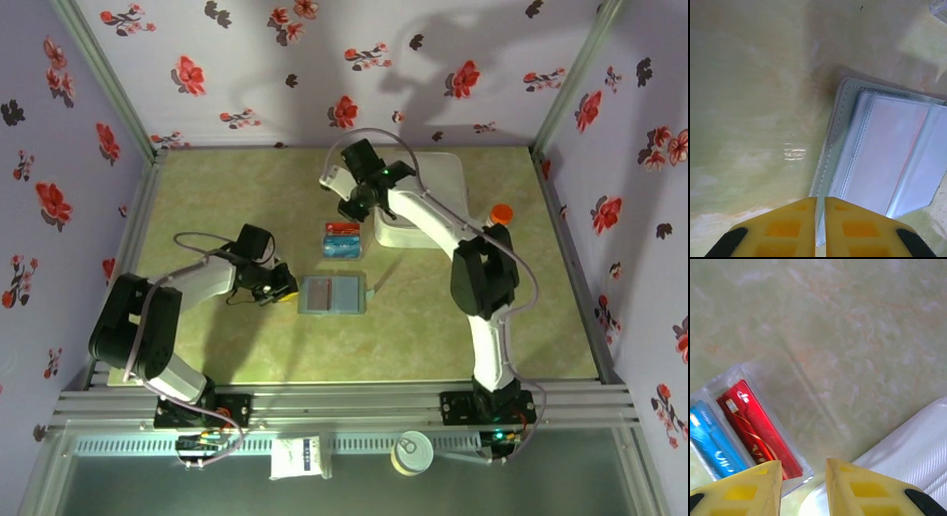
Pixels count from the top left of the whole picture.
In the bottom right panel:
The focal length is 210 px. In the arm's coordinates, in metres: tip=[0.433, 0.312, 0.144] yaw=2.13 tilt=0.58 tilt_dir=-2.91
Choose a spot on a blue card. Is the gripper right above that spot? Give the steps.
Blue card: at (716, 443)
Going straight down, the gripper lands at: (785, 446)
Error right in the picture ≈ -0.055 m
Error up in the picture ≈ 0.000 m
Picture right, in the arm's axes = (cos(yaw), sin(yaw)) = (cos(2.13), sin(2.13)) = (-0.531, 0.848)
Picture up, in the arm's axes = (-sin(yaw), cos(yaw)) = (-0.848, -0.531)
Move = error right × picture right + error up × picture up = -0.055 × (-0.531, 0.848) + 0.000 × (-0.848, -0.531) = (0.029, -0.047) m
Goal = tip + move = (0.433, 0.312) + (0.029, -0.047) = (0.462, 0.265) m
Length of the move = √(0.029² + (-0.047)²) = 0.055 m
Lined up (within 0.02 m)? 0.055 ≥ 0.02, so no
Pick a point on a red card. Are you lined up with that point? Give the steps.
Red card: at (756, 433)
Going straight down, the gripper lands at: (785, 446)
Error right in the picture ≈ -0.022 m
Error up in the picture ≈ 0.009 m
Picture right, in the arm's axes = (cos(yaw), sin(yaw)) = (cos(2.13), sin(2.13)) = (-0.531, 0.848)
Picture up, in the arm's axes = (-sin(yaw), cos(yaw)) = (-0.848, -0.531)
Move = error right × picture right + error up × picture up = -0.022 × (-0.531, 0.848) + 0.009 × (-0.848, -0.531) = (0.004, -0.023) m
Goal = tip + move = (0.433, 0.312) + (0.004, -0.023) = (0.437, 0.289) m
Length of the move = √(0.004² + (-0.023)²) = 0.023 m
Lined up (within 0.02 m)? 0.023 ≥ 0.02, so no
